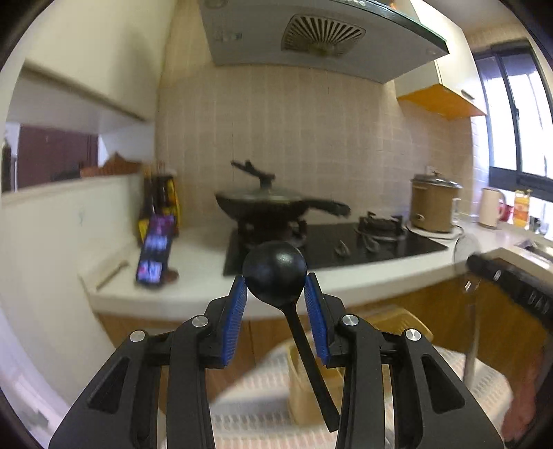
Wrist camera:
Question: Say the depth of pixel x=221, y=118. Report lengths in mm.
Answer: I'd estimate 819 mm.

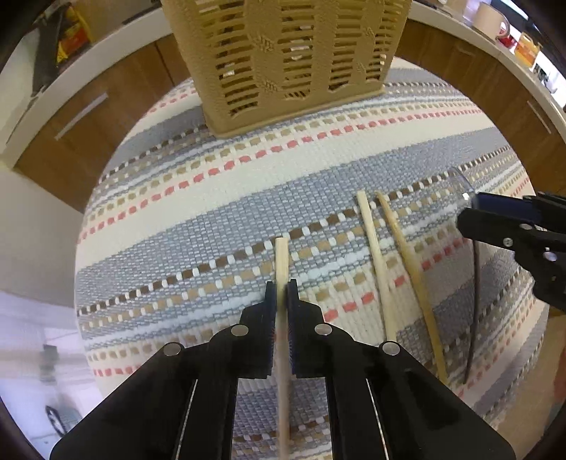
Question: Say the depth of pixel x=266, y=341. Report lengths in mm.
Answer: I'd estimate 76 mm.

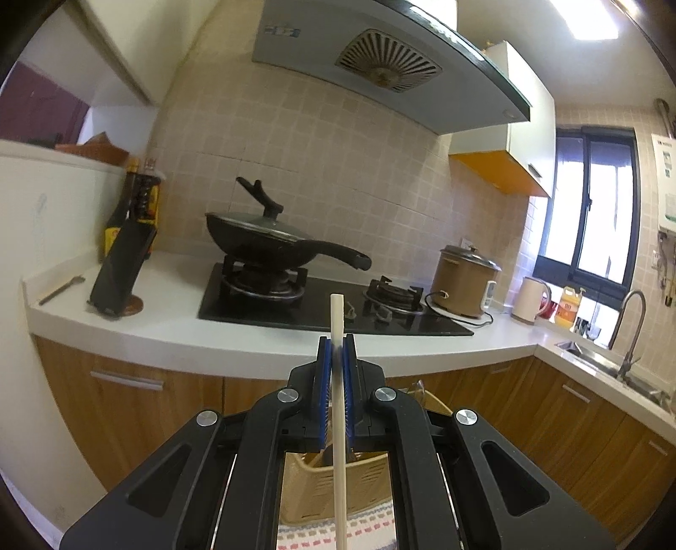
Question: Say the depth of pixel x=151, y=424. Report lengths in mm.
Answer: I'd estimate 334 mm.

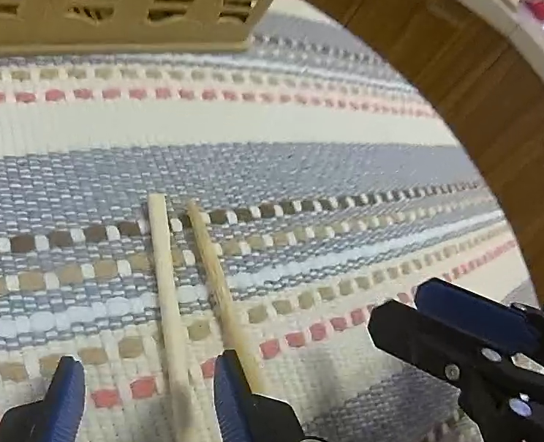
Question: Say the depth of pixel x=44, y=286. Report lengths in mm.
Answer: I'd estimate 129 mm.

